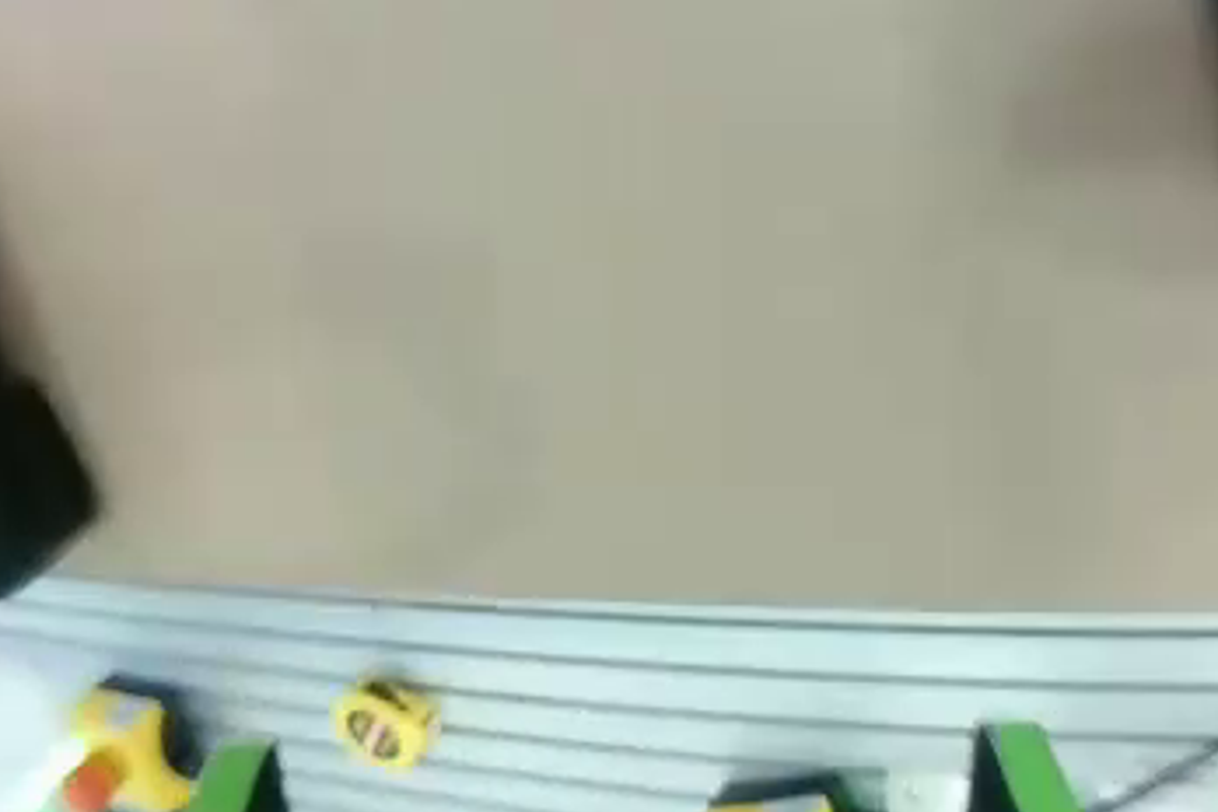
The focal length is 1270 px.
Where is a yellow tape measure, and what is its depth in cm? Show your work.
Pixel: (386, 722)
Opposite edges: (350, 693), (426, 750)
Size in pixels = sqrt((426 - 350)^2 + (750 - 693)^2) = 95 px
Real size ≈ 5.6 cm
Distance = focal length * real size / size in pixels = 1270 * 5.6 / 95 = 74.9 cm
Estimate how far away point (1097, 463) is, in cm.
34.4
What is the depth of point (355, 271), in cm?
42.4
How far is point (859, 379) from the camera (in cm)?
36.5
